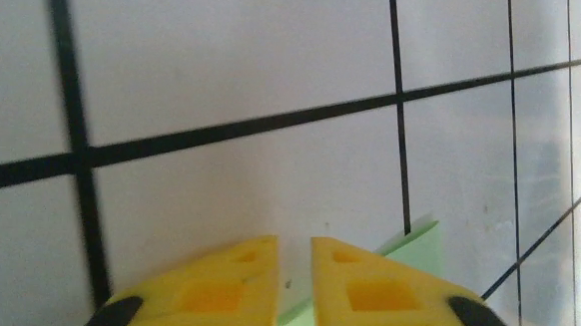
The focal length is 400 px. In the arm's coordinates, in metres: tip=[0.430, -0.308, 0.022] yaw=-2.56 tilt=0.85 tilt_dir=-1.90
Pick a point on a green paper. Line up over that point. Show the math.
Green paper: pixel (416, 249)
Going straight down, the gripper lands at: (271, 247)
Offset right in the picture ≈ 0.067 m
Offset up in the picture ≈ -0.016 m
Picture right, in the arm's axes = (cos(yaw), sin(yaw)) = (cos(-2.56), sin(-2.56)) = (-0.836, -0.549)
Picture up, in the arm's axes = (-sin(yaw), cos(yaw)) = (0.549, -0.836)
Move = offset right * picture right + offset up * picture up = 0.067 * (-0.836, -0.549) + (-0.016) * (0.549, -0.836) = (-0.065, -0.023) m
New position = tip + move = (0.430, -0.308) + (-0.065, -0.023) = (0.365, -0.331) m
Distance to move = sqrt((-0.065)^2 + (-0.023)^2) = 0.069 m
Lined up before moving (within 0.02 m)? 0.069 >= 0.02, so no
